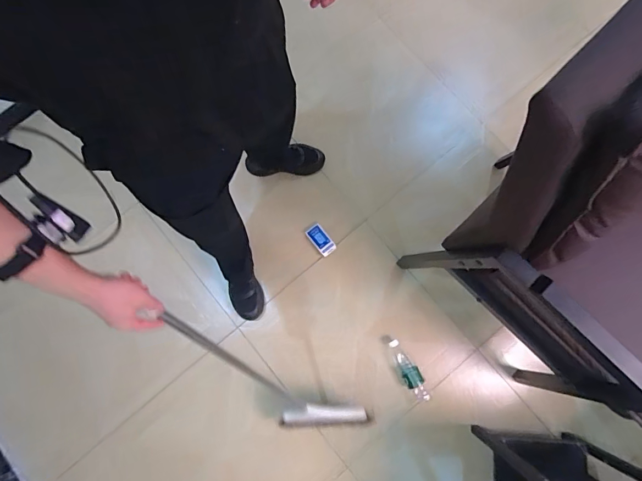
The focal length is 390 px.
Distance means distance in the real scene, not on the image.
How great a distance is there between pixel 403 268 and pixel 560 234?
744 millimetres

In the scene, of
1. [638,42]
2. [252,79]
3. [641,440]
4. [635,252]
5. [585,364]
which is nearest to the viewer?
[638,42]

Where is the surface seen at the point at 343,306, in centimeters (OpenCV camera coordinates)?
(8.2, 23.7, 140.7)

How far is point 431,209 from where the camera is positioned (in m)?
1.467

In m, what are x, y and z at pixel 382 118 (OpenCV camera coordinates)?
(0.243, -0.483, 1.545)

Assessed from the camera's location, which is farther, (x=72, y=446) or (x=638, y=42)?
(x=72, y=446)

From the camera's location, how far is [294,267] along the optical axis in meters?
1.416

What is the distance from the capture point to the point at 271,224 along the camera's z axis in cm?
143.3

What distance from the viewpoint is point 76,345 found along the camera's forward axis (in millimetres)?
1649

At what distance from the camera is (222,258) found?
48.37 inches

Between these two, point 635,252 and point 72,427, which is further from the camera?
point 72,427

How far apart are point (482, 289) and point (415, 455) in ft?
2.299

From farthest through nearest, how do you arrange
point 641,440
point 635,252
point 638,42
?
point 641,440 > point 635,252 > point 638,42

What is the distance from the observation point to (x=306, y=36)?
4.927 feet

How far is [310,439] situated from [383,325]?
1.501 ft

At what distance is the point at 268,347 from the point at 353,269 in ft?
1.343

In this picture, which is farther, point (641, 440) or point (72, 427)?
point (72, 427)

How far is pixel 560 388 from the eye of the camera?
1.220m

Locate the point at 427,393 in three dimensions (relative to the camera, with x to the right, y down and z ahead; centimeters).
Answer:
(34.9, 50.3, 128.0)

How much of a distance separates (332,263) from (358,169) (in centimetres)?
37.1

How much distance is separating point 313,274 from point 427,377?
1.761 ft

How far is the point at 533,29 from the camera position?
178.9 centimetres

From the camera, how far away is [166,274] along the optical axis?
137.1 centimetres
